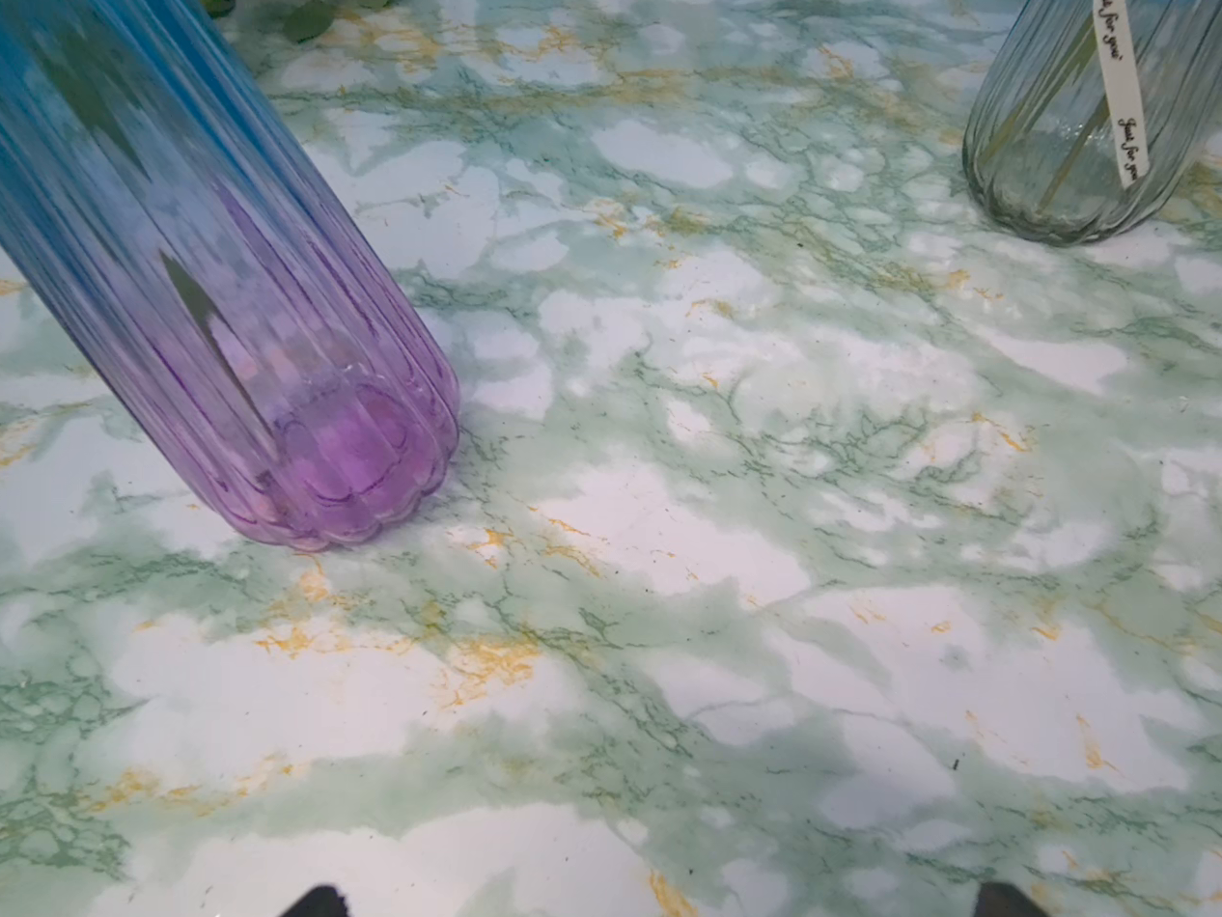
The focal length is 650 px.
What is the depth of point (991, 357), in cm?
30.2
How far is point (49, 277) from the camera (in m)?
0.163
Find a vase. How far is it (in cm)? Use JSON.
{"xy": [89, 113], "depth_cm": 14.7}
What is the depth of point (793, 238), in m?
0.339
